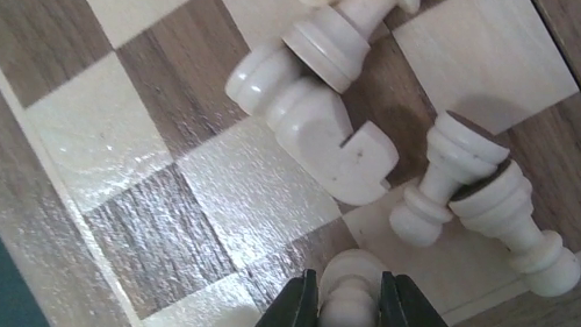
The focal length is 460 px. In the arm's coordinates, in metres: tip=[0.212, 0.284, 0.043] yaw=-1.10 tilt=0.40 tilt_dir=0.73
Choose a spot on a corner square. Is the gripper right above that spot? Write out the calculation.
Corner square: at (101, 140)
Spot straight below the gripper: (348, 300)
Gap right in the image ≈ -0.063 m
Gap up in the image ≈ 0.033 m
Image right, in the arm's axes = (cos(yaw), sin(yaw)) = (cos(-1.10), sin(-1.10)) = (0.454, -0.891)
Image up, in the arm's axes = (-sin(yaw), cos(yaw)) = (0.891, 0.454)
Move = gap right × image right + gap up × image up = -0.063 × (0.454, -0.891) + 0.033 × (0.891, 0.454) = (0.001, 0.071) m
Target = tip + move = (0.212, 0.284) + (0.001, 0.071) = (0.213, 0.355) m
Length of the move = √(0.001² + 0.071²) = 0.071 m
Lined up (within 0.02 m)? 0.071 ≥ 0.02, so no
